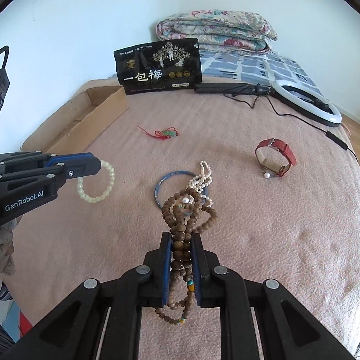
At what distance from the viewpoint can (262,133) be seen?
294 millimetres

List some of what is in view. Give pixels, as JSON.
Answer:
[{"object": "brown wooden bead string", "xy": [185, 219]}, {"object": "pale bead bracelet", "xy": [97, 181]}]

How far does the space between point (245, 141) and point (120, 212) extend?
235mm

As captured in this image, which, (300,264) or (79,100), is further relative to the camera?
(79,100)

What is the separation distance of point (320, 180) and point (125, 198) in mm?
319

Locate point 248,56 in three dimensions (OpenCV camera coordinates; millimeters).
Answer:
(418, -774, 781)

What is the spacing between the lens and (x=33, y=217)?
8.97 inches

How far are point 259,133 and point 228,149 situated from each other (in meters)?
0.084

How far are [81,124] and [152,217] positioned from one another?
0.224 meters

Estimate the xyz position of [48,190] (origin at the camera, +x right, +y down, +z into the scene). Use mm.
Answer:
(-91, 6, 92)

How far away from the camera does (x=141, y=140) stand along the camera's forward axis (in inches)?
12.08

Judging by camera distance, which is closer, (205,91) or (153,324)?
(153,324)

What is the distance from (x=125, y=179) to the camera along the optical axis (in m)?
0.253

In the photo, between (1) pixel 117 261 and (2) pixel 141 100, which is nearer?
(1) pixel 117 261

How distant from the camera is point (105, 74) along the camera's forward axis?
67.2cm

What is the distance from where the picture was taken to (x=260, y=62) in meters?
0.697

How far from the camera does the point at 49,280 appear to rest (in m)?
0.160

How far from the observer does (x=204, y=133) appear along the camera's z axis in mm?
302
